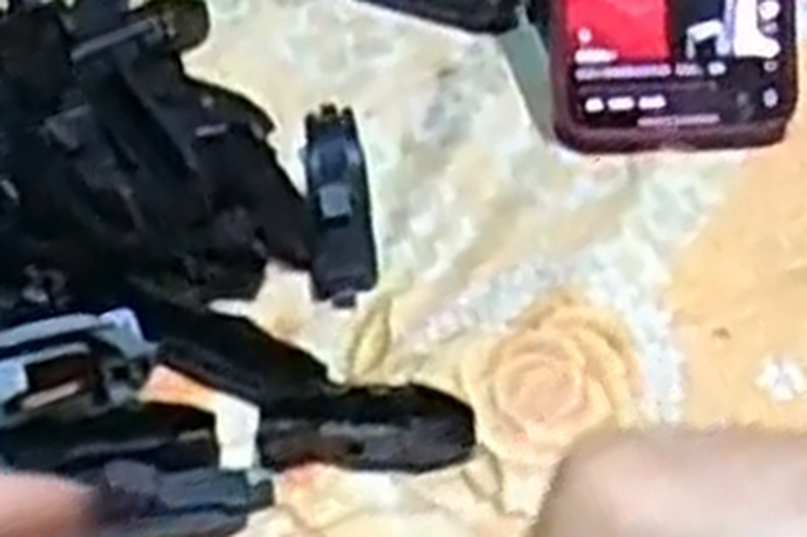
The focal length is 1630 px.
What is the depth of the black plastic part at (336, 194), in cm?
47.3
